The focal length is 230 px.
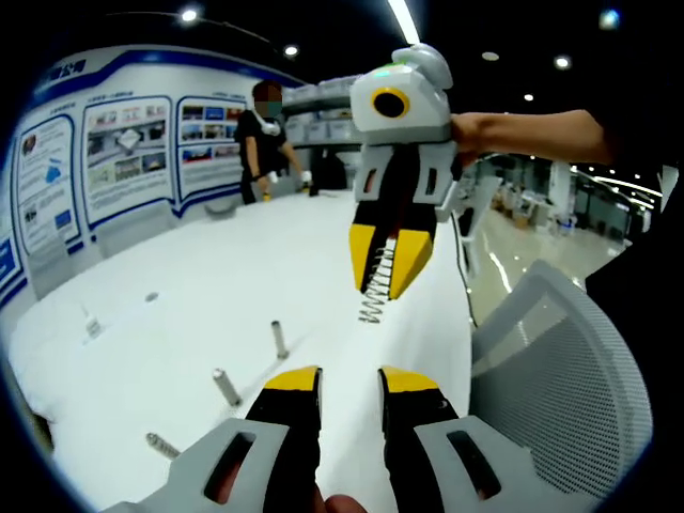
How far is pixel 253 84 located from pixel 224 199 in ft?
4.972

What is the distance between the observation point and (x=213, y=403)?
18.9cm

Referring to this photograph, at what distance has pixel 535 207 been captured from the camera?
382.9 cm

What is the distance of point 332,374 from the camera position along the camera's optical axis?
250 millimetres

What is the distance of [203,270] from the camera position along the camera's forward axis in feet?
1.585

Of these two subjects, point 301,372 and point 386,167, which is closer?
point 301,372

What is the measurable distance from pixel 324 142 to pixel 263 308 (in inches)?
92.30

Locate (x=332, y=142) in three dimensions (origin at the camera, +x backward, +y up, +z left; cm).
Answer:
(-221.1, 128.7, 13.5)

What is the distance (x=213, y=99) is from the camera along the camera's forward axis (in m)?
1.626

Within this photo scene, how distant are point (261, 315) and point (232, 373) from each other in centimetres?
12.4

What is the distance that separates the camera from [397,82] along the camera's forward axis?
114 mm

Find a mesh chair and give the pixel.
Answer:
(566,364)

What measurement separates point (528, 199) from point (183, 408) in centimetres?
610.7

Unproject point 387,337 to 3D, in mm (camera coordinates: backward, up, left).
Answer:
(-311, -109, -61)

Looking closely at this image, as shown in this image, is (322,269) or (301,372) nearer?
(301,372)

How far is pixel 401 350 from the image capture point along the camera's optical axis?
0.286 metres

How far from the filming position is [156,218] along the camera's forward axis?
0.768 m

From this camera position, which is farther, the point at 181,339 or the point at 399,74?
the point at 181,339
